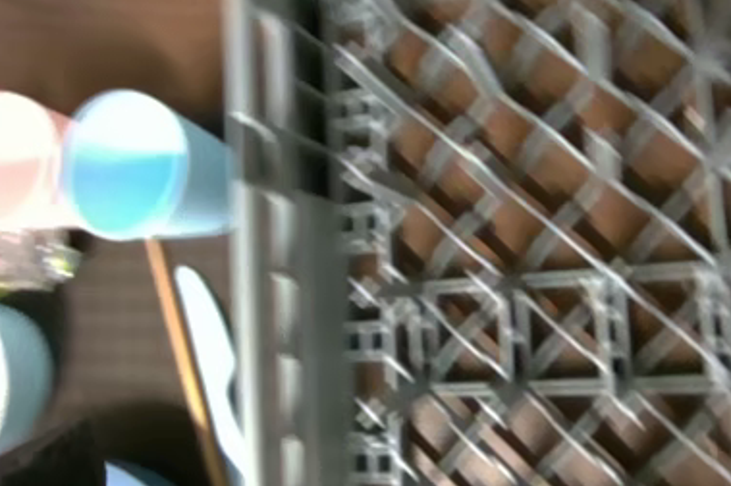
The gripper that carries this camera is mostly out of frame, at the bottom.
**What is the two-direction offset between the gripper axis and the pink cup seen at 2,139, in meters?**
Left: 0.247 meters and down: 0.025 meters.

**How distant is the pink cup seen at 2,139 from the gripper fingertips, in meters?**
0.371 meters.

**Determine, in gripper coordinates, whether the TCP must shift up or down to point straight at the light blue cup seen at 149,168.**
Down.

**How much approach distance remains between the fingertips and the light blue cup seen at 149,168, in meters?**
0.276 meters.

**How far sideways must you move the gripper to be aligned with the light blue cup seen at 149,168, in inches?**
Left: 6.5 inches.

